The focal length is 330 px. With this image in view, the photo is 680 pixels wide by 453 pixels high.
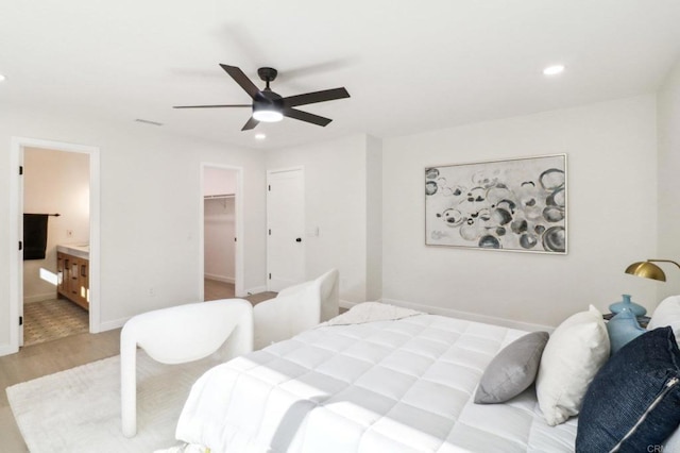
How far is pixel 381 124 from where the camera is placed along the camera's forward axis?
4133 millimetres

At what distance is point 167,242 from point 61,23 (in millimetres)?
2972

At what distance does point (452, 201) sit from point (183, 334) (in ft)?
11.3

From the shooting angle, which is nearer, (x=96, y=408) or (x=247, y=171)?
(x=96, y=408)

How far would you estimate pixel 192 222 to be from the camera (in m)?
4.74

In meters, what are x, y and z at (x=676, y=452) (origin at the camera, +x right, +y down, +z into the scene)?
(0.88, 0.59, 0.86)

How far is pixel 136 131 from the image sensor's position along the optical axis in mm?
4180

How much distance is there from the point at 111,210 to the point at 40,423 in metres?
2.50

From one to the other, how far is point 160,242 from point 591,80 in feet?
16.7

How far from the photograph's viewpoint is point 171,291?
4.53 metres

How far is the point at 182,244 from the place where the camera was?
4645 millimetres

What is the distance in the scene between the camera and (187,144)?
4.70 metres

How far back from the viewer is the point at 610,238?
3342mm

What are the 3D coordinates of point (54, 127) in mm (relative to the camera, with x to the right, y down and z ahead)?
(-3118, -1086, 3570)

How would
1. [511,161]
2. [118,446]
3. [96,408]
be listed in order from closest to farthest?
[118,446], [96,408], [511,161]

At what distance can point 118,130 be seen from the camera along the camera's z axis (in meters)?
4.02

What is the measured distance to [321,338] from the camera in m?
2.18

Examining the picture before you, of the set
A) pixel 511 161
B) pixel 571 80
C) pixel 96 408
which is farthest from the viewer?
pixel 511 161

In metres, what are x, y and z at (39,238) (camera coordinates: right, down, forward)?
(-4.52, 0.18, 4.91)

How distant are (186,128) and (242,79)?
2532 mm

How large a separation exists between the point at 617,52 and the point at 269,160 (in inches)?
185

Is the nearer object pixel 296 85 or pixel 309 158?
pixel 296 85

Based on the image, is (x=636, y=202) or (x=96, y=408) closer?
(x=96, y=408)
